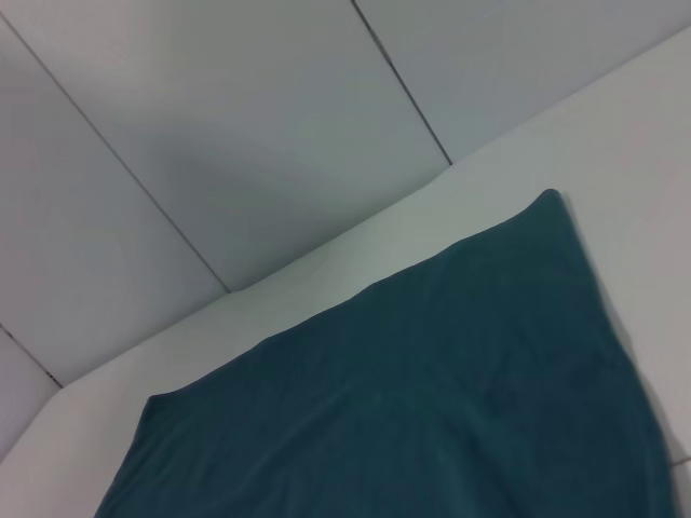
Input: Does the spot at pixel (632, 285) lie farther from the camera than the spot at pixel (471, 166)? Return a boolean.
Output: False
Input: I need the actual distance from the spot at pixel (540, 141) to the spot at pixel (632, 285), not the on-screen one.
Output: 0.349 m
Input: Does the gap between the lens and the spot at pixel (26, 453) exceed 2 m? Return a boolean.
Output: False
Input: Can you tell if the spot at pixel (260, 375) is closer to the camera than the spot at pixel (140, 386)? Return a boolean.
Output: True
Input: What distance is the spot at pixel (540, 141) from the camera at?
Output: 0.773 m
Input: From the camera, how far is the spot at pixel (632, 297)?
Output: 0.451 m
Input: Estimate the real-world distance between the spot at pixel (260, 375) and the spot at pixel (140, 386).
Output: 0.288 m
